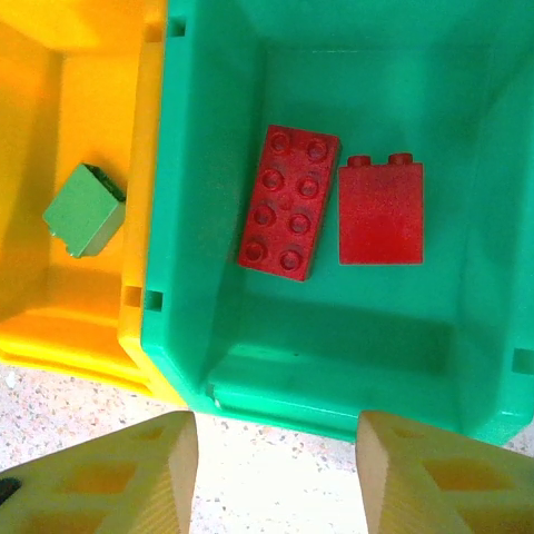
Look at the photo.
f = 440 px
Question: Is the green bin at (492, 221) to the right of the yellow bin at (12, 302) or to the left of it, in the image?
A: right
B: left
Answer: A: right

Question: Is the short red lego at (381, 214) narrow enough to fit between the fingers when they open to 0.06 m?
A: Yes
B: No
Answer: A: Yes

Question: Direction check: does moving the green bin at (492, 221) to the long red lego at (290, 204) mean going left or right in the image?
A: left
B: right
Answer: A: left

Question: With the yellow bin at (12, 302) as the goal, is the required motion of the short red lego at (381, 214) to the left or to the right in the image?
A: right
B: left
Answer: B: left

Question: The yellow bin at (12, 302) is fixed in place. Closer to the camera or farther from it: which way does the green bin at (492, 221) have to go to reach it?
A: farther
B: closer
Answer: A: farther

Question: Picture-wise, is the green bin at (492, 221) up or down from the yellow bin at (12, 302)?
A: up
B: down
Answer: A: up

